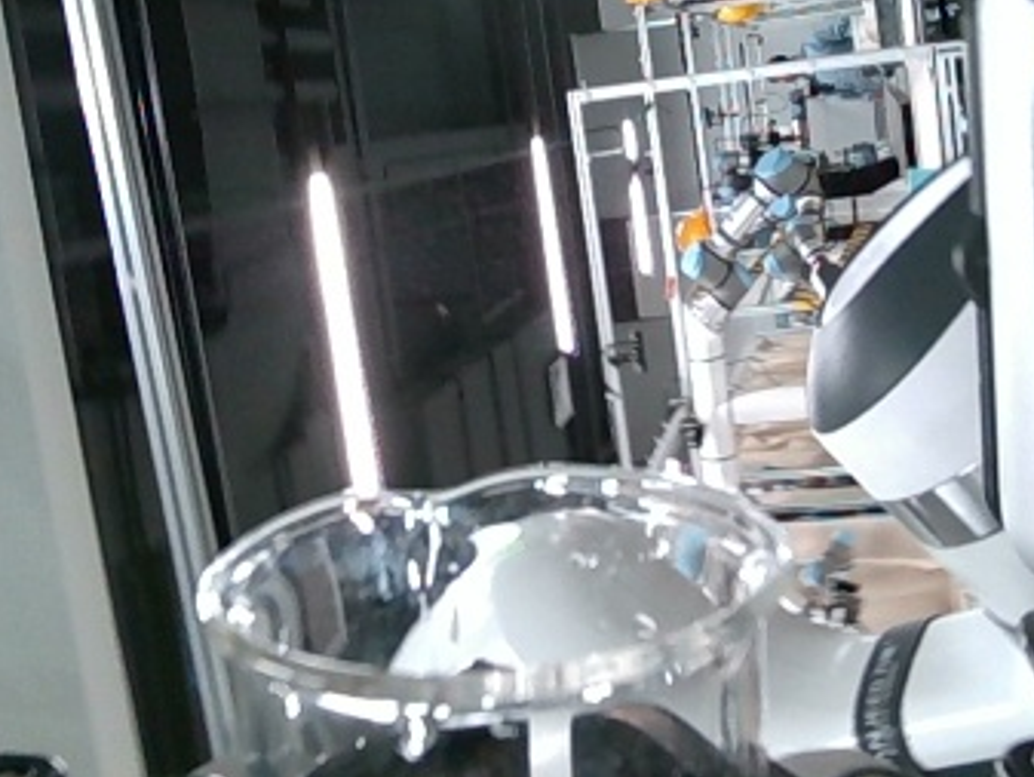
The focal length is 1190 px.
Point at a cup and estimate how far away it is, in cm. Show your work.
Pixel: (495, 753)
Endpoints: (234, 721), (759, 721)
Size in the image = 759 - 234 = 525 px
Physical size ~ 4.7 cm
Depth = focal length * physical size / size in the image = 1190 * 4.7 / 525 = 10.7 cm
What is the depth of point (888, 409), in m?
0.315
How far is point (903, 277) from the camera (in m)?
0.320
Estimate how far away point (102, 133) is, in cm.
148.3
